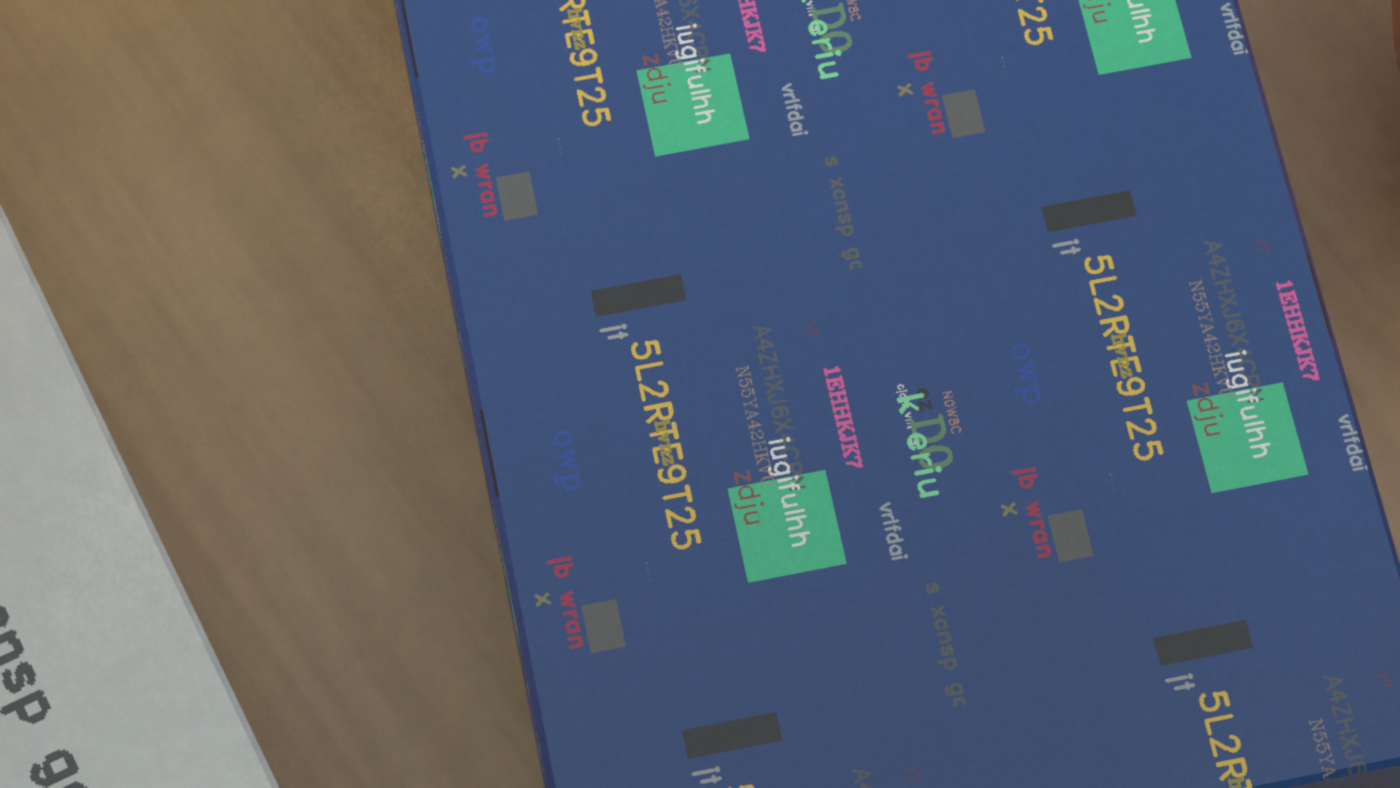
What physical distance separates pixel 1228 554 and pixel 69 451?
0.487ft

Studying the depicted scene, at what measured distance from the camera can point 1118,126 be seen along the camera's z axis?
0.439 m

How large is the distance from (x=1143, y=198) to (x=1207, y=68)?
0.065ft

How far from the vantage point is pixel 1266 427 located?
0.425 m

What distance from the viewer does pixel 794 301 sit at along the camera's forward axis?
1.413 ft

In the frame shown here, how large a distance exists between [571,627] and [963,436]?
2.08 inches

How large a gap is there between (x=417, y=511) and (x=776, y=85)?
0.088 m

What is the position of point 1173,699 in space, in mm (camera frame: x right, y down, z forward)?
(56, 36, 413)

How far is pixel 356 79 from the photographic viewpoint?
1.686ft

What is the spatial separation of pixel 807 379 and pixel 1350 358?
0.107 m

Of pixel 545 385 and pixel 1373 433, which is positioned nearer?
pixel 545 385

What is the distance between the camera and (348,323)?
0.500 m

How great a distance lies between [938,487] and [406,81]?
0.130 metres

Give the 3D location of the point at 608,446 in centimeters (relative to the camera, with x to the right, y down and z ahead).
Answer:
(-1.1, 0.6, 42.4)

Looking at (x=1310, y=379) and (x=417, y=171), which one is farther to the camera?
(x=417, y=171)

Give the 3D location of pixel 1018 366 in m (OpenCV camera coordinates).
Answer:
(0.039, -0.003, 0.428)

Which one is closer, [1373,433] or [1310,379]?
[1310,379]

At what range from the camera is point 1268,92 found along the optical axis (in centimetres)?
51.3

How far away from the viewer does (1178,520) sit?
420mm

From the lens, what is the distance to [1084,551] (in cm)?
41.9

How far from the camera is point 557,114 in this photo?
44.0 centimetres
